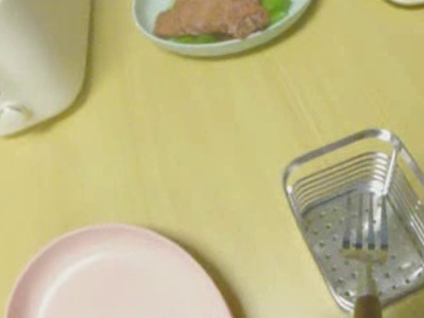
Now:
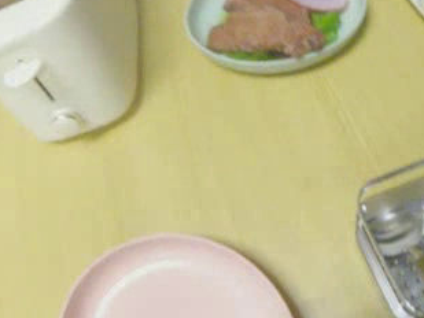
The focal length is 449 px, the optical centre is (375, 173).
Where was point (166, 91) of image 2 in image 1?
[114, 79]
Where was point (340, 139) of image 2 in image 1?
[286, 120]
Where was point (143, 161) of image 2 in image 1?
[88, 150]
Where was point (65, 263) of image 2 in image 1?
[14, 257]
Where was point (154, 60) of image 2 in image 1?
[104, 50]
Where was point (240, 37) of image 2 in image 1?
[185, 21]
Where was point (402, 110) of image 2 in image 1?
[353, 88]
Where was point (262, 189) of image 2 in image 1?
[204, 175]
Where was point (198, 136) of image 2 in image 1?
[142, 123]
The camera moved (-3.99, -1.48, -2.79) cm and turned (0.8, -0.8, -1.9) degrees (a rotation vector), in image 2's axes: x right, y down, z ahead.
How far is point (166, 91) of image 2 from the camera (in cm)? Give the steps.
Same point in image 1: (114, 79)
Lens distortion: too large to triangulate
Estimated depth ≈ 43.4 cm
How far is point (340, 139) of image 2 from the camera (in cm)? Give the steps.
Same point in image 1: (286, 120)
Lens distortion: too large to triangulate
Estimated depth ≈ 42.7 cm
